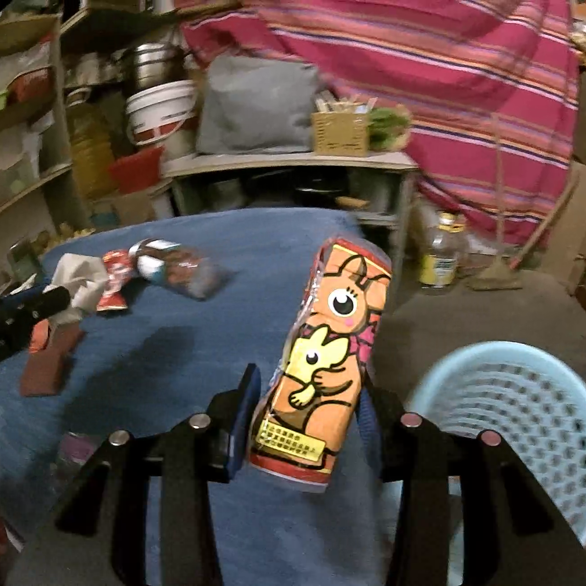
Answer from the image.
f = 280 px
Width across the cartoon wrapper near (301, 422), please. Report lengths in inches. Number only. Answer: 1.2
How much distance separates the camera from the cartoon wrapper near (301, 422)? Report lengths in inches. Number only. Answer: 3.6
